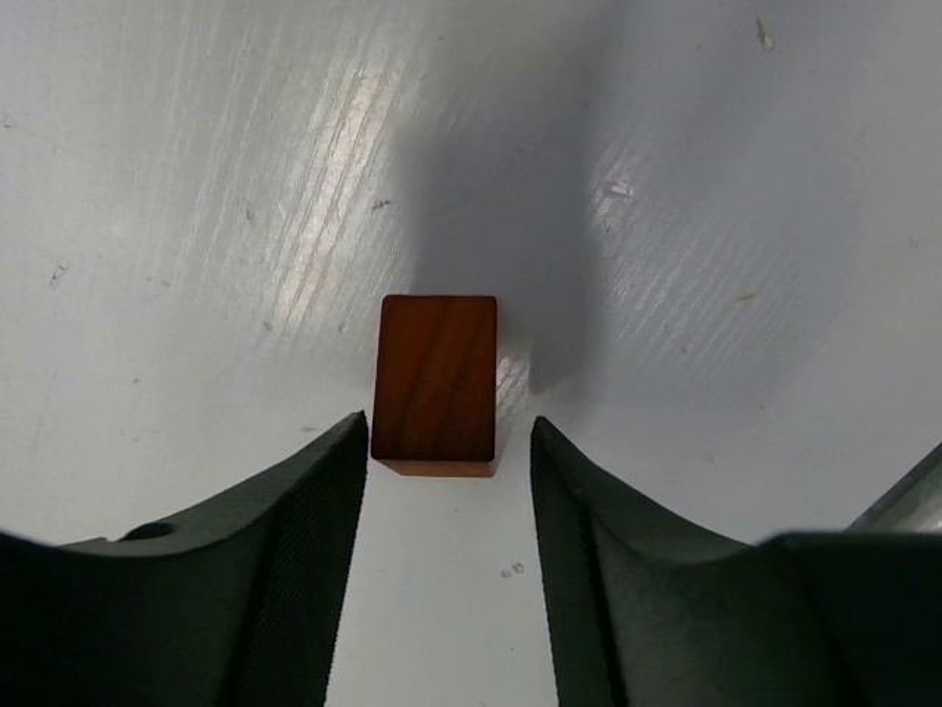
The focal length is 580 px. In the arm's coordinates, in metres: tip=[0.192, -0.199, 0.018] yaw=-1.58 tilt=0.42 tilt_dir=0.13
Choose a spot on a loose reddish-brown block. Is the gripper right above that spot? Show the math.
Loose reddish-brown block: pixel (434, 386)
Spot straight below the gripper: (445, 425)
Error right in the image ≈ -0.002 m
Error up in the image ≈ 0.014 m
Image right, in the arm's axes = (cos(yaw), sin(yaw)) = (cos(-1.58), sin(-1.58)) = (-0.009, -1.000)
Image up, in the arm's axes = (-sin(yaw), cos(yaw)) = (1.000, -0.009)
Move = error right × image right + error up × image up = -0.002 × (-0.009, -1.000) + 0.014 × (1.000, -0.009) = (0.014, 0.002) m
Goal = tip + move = (0.192, -0.199) + (0.014, 0.002) = (0.206, -0.197) m
Length of the move = √(0.014² + 0.002²) = 0.014 m
Lined up (within 0.02 m)? 0.014 < 0.02, so yes
